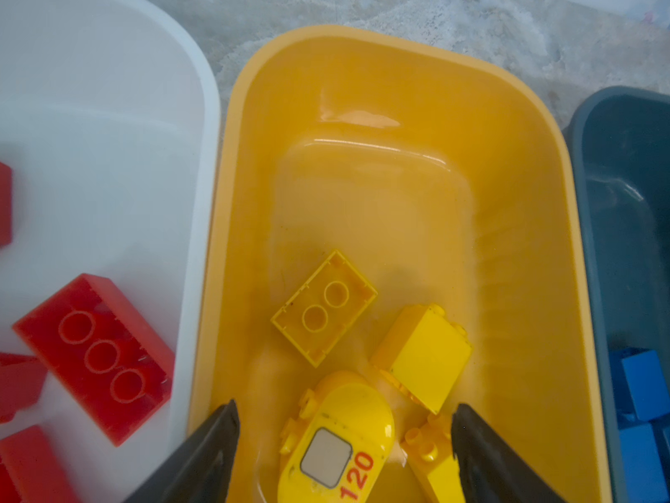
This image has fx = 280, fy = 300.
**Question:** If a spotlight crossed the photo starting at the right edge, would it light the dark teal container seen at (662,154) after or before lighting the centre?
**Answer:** before

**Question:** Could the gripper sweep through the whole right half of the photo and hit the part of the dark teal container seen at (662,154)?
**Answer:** yes

